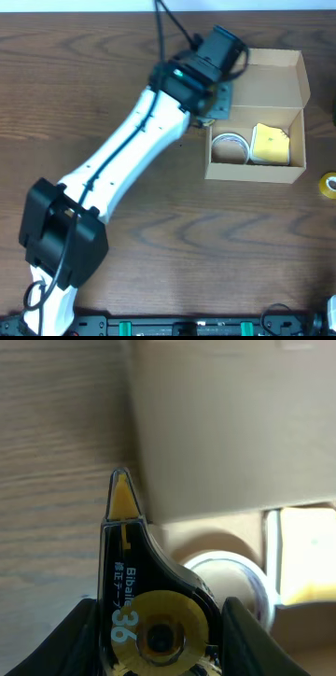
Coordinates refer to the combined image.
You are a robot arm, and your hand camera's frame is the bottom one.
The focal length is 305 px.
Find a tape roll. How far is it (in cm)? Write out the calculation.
Location: (229, 574)
Endpoints: (191, 557), (275, 605)
Apparent size = sqrt((275 - 191)**2 + (605 - 557)**2) = 97 px
True size ~ 7.9 cm
Depth = focal length * true size / apparent size = 305 * 7.9 / 97 = 24.8 cm
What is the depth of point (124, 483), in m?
0.089
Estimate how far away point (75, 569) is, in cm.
25.6
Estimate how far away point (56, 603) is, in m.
0.253
